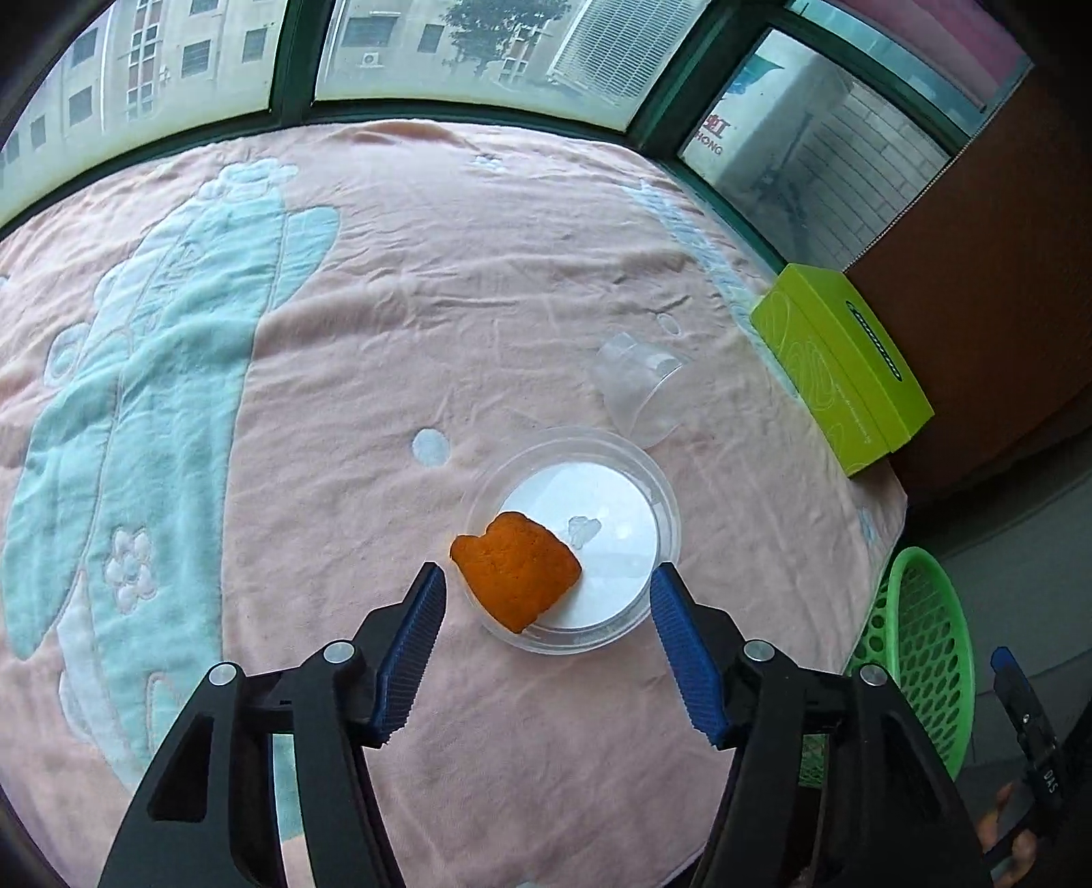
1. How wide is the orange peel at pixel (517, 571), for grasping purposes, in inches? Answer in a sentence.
The width across the orange peel at pixel (517, 571) works out to 1.5 inches.
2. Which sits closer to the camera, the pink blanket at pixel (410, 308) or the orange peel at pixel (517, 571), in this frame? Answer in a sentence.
Comparing the pink blanket at pixel (410, 308) and the orange peel at pixel (517, 571), the smaller distance from the camera belongs to the orange peel.
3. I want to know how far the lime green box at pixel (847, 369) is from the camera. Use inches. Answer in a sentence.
The lime green box at pixel (847, 369) lies at roughly 12.4 inches from the camera.
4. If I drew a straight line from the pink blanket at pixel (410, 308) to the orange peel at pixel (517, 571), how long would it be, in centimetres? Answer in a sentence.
As the crow flies, the pink blanket at pixel (410, 308) to the orange peel at pixel (517, 571) is 17.2 centimetres.
